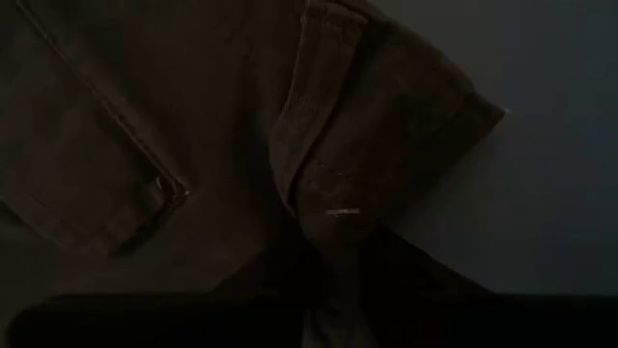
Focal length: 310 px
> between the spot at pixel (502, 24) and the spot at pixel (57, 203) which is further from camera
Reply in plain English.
The spot at pixel (57, 203) sits farther back.
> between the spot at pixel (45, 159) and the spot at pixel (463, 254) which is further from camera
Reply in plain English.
The spot at pixel (45, 159) sits farther back.
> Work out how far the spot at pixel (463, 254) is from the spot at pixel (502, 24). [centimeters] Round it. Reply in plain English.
Straight line: 7 cm.
